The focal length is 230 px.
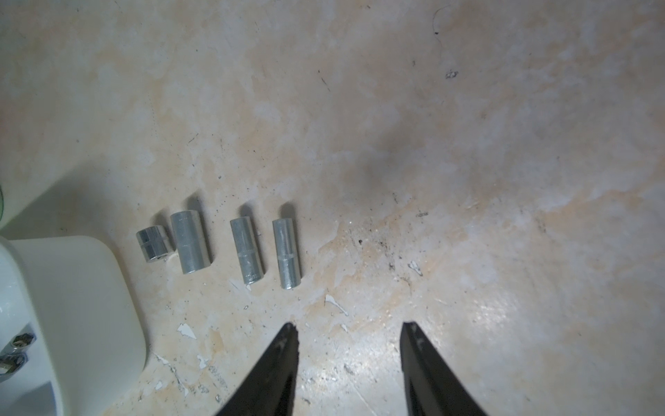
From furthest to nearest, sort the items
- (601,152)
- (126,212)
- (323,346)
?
1. (126,212)
2. (323,346)
3. (601,152)

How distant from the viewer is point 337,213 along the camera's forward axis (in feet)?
0.571

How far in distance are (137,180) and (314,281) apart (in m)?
0.194

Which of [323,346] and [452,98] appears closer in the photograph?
[452,98]

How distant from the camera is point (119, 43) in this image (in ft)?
0.727

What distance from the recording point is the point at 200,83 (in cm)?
20.0

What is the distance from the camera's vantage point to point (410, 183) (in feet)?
0.528

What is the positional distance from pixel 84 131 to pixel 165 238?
147 mm

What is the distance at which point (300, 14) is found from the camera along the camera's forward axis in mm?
177

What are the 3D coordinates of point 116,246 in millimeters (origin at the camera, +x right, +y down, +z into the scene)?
(-222, 39, 230)

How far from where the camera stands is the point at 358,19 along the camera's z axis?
167 mm

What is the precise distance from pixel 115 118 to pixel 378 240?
0.894 ft

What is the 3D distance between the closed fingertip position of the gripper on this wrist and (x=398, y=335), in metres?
0.089

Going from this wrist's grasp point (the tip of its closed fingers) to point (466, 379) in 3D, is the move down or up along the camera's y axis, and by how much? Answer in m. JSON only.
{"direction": "down", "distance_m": 0.059}

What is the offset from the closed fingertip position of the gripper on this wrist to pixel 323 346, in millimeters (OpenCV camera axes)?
(-14, 52, 85)

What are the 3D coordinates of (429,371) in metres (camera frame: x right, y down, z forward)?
(0.023, 0.041, 0.061)

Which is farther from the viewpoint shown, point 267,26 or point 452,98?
point 267,26

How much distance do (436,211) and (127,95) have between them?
29.3cm

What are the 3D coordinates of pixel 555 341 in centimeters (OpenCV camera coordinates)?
(13.1, 7.9, 14.3)

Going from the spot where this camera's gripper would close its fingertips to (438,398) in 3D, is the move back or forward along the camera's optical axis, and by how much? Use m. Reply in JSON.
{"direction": "back", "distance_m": 0.043}

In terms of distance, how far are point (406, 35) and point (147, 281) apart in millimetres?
296

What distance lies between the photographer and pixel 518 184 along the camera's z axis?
145mm

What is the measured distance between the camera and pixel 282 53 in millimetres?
181

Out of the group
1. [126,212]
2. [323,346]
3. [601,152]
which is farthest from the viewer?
[126,212]

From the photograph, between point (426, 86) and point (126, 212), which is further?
point (126, 212)

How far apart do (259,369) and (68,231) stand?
0.312 meters

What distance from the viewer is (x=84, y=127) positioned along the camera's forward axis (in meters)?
0.236
